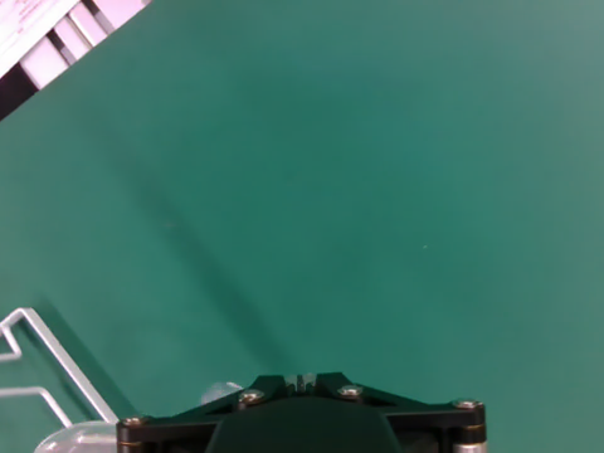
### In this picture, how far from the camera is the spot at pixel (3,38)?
46.8 cm.

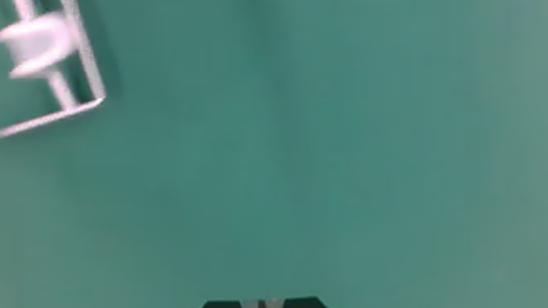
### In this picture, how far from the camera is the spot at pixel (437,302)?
51.5 cm.

